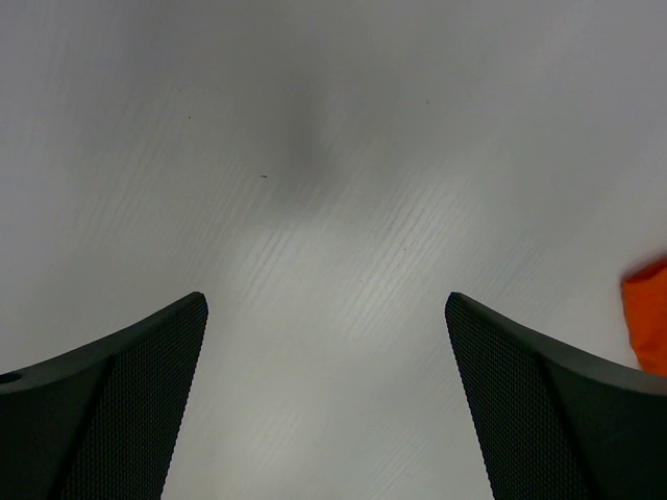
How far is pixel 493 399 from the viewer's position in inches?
4.43

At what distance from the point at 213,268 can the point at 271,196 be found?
49 mm

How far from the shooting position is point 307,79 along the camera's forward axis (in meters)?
0.177

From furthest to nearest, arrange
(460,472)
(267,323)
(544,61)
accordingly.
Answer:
(460,472) > (267,323) > (544,61)

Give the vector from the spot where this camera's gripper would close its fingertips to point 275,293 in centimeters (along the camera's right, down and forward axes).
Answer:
(-2.8, 0.4, 6.9)

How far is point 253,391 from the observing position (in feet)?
0.802

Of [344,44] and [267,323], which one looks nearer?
[344,44]

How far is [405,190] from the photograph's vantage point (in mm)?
204

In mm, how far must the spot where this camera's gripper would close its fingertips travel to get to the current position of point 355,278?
73

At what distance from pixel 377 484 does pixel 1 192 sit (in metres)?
0.290

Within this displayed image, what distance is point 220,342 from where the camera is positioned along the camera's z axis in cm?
22.7

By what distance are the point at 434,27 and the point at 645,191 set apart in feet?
0.491

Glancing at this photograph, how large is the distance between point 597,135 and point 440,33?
3.88 inches

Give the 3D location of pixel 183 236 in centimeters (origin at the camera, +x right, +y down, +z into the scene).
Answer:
(-7.4, -0.7, 20.0)

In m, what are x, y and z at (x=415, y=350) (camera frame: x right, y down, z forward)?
(0.049, 0.059, 0.247)

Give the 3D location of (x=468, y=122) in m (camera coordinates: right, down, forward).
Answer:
(0.064, -0.062, 0.194)

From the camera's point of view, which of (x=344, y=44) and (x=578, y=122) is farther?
(x=578, y=122)

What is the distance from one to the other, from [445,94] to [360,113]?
0.040m

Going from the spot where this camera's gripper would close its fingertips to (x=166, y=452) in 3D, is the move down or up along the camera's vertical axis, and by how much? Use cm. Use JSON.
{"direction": "down", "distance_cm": 3.9}

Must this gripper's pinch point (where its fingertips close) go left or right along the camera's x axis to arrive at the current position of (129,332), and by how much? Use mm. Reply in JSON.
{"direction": "left", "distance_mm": 49}

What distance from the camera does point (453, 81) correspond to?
0.185 meters

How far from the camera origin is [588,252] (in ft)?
0.766

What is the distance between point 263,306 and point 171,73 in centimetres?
12.0

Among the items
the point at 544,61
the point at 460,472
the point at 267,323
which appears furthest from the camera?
the point at 460,472

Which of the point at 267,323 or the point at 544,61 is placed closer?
the point at 544,61

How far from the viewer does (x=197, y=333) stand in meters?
0.142

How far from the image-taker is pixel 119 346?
9.5cm
